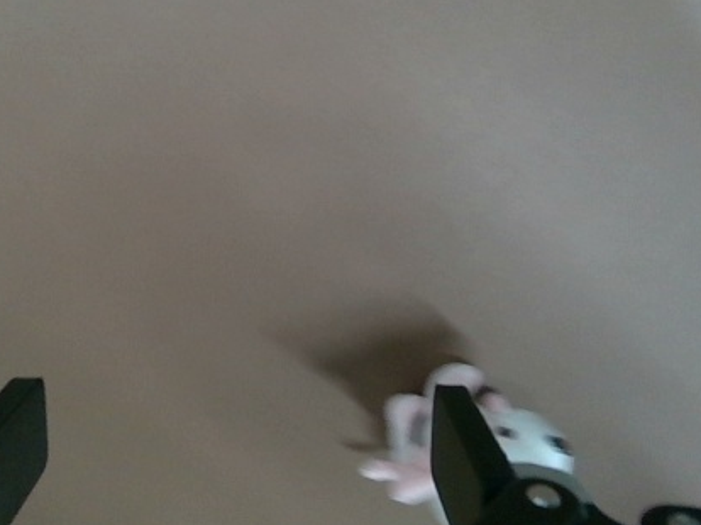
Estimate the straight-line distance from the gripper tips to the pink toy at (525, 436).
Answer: ~44.0 cm
